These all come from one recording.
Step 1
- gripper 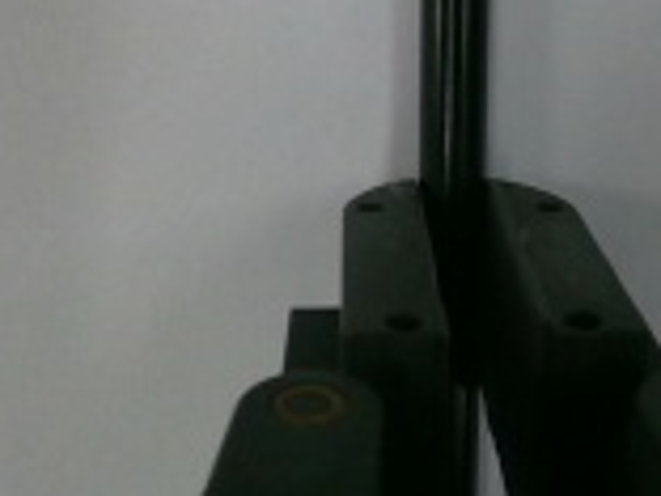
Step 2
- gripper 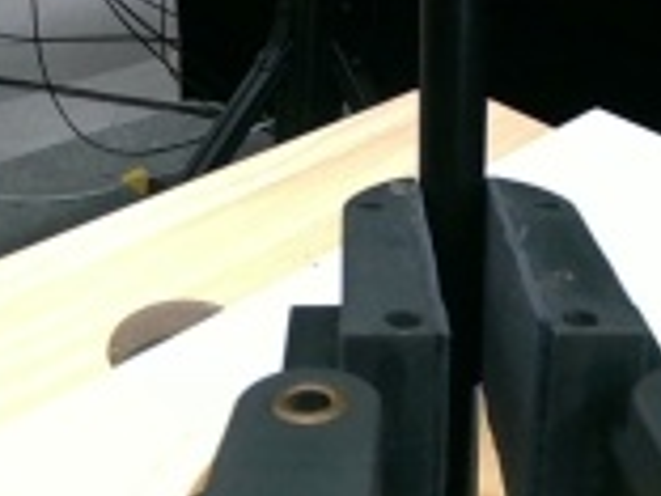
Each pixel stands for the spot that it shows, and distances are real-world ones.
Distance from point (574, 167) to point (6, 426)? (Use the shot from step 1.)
83 millimeters
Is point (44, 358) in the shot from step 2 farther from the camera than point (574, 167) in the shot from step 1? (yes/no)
yes
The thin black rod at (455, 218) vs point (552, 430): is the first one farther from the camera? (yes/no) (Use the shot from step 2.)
yes
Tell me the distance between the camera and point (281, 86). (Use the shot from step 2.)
1401 millimeters
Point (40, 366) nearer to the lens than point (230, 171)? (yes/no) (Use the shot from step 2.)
yes
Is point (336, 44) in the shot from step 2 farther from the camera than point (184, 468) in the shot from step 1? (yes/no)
yes
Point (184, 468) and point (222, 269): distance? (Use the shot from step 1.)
29 millimeters
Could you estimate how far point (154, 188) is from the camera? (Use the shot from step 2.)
1649 millimeters
